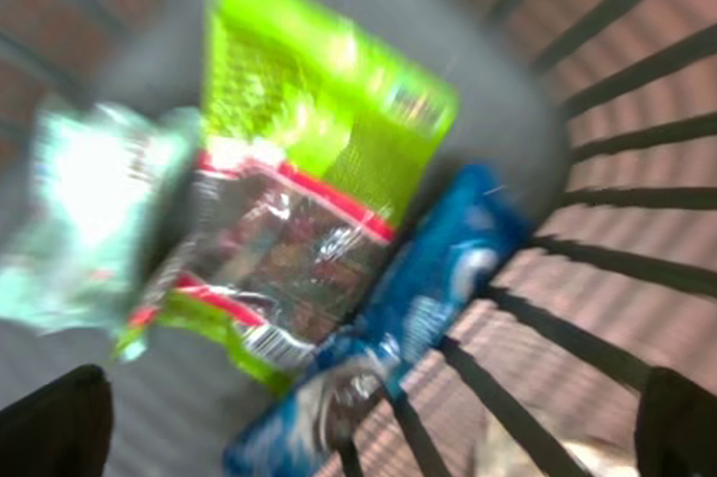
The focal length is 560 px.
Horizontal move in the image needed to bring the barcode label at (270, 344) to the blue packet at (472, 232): right.
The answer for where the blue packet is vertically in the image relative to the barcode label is up.
